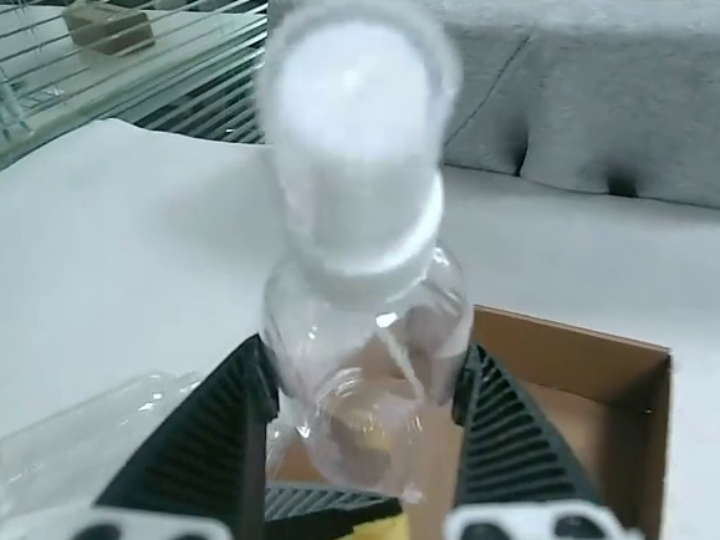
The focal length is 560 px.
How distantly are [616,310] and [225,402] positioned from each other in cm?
33.6

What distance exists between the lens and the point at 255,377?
0.115 metres

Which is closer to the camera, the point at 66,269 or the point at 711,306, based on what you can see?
the point at 711,306

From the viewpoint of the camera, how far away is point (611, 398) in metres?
0.325

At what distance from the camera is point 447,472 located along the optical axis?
302 mm

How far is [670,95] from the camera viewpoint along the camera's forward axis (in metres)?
0.369

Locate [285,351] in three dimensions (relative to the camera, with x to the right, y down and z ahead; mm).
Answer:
(-16, 18, 123)

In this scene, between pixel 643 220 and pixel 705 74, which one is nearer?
pixel 705 74

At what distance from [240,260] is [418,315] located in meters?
0.352

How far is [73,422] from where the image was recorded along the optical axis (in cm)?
35.2

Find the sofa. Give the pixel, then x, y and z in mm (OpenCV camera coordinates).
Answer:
[614,106], at (181, -116, 395)

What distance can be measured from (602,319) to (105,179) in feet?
1.569

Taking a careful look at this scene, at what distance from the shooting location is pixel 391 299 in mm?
114

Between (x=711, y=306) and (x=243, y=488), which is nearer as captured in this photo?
(x=243, y=488)

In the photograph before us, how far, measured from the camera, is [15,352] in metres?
0.402

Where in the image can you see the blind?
[80, 32]

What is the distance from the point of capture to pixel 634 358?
0.299m

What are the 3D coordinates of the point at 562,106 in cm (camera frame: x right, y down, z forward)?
(14.8, -12.0, 40.7)

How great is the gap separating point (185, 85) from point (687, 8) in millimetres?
749
